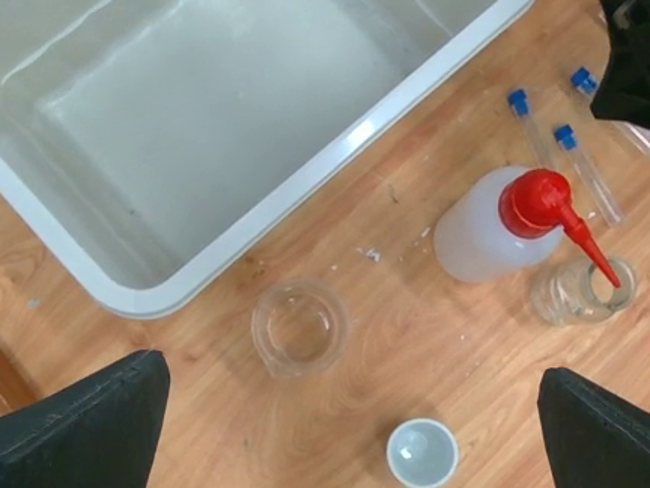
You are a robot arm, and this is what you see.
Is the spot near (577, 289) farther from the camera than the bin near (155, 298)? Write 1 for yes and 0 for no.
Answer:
1
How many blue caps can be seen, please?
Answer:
There are three blue caps in view.
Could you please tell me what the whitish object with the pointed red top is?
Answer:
It is a squeeze bottle with a red nozzle.
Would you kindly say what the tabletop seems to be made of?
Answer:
Wood, or a wood-look laminate
